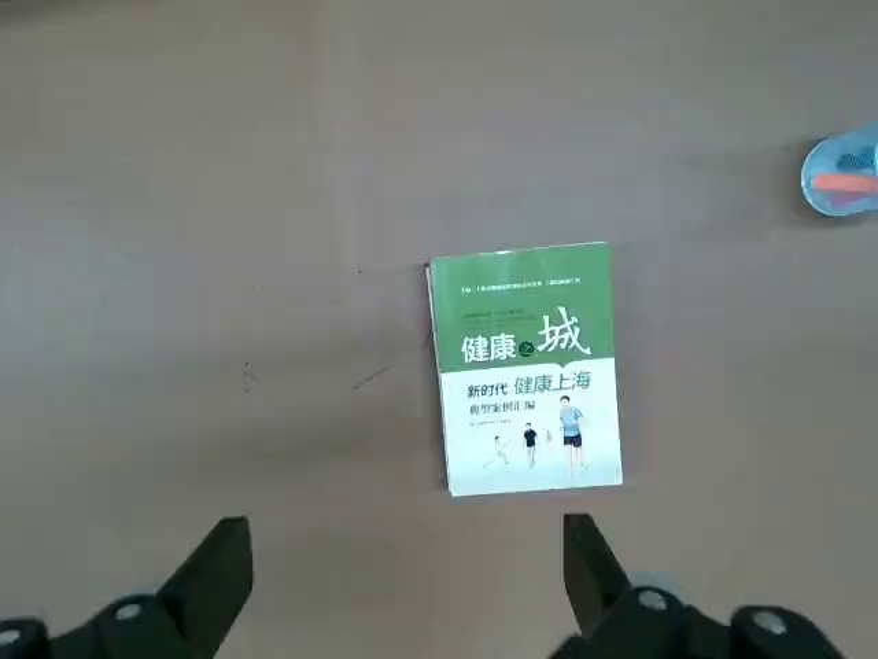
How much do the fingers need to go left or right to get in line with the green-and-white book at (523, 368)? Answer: 8.8 cm to the right, more or less.
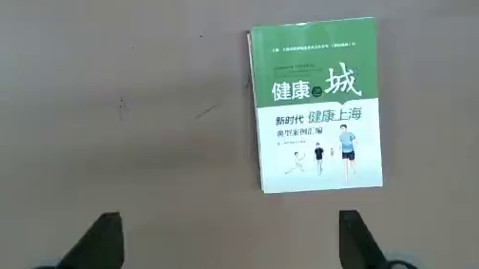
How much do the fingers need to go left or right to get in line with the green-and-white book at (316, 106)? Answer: 9.6 cm to the right, more or less.
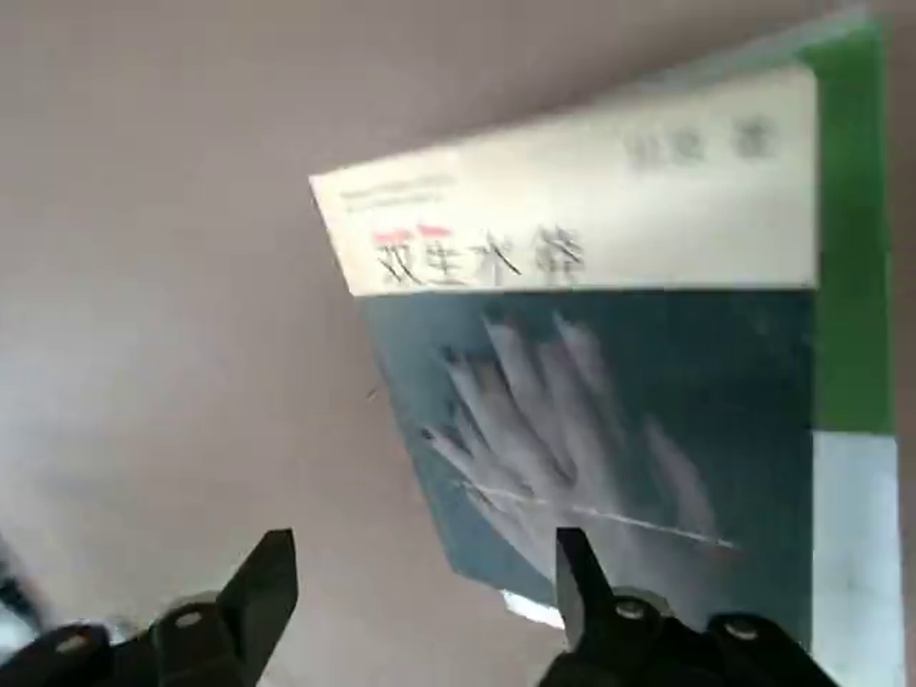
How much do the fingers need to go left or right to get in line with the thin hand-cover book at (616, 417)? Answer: 6.3 cm to the right, more or less.
